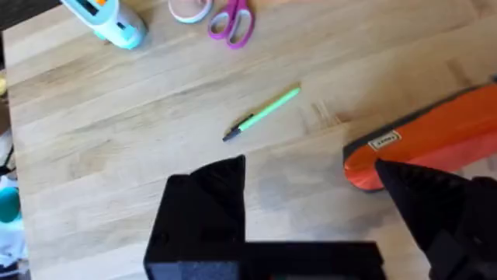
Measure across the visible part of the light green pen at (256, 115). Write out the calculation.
True span ~ 14.7 cm
Edge pixels: (223, 138), (299, 87)
Apparent span = sqrt((299 - 223)**2 + (138 - 87)**2) = 92 px
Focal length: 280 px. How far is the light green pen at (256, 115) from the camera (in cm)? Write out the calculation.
Depth = focal length * true span / apparent span = 280 * 14.7 / 92 = 44.7 cm
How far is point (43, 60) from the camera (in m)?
0.598
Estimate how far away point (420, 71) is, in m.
0.418
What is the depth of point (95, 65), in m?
0.563
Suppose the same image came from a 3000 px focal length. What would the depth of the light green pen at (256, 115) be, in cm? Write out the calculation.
Depth = focal length * true span / apparent span = 3000 * 14.7 / 92 = 479.3 cm
